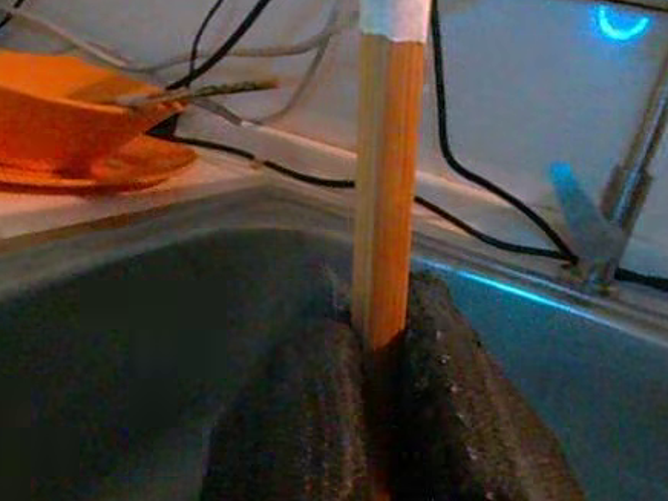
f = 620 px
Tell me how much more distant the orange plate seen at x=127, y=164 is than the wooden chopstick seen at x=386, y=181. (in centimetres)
35.1 centimetres
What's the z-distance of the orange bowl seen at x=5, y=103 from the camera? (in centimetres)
33.1 centimetres
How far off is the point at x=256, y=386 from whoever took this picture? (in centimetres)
7.0 centimetres
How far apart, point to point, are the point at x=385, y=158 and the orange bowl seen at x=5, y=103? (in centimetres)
31.9 centimetres
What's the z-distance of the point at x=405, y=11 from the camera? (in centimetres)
7.9 centimetres
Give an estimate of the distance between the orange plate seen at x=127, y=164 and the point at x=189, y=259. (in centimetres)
10.7 centimetres
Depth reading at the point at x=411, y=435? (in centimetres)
7.1 centimetres
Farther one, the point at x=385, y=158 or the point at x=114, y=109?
The point at x=114, y=109
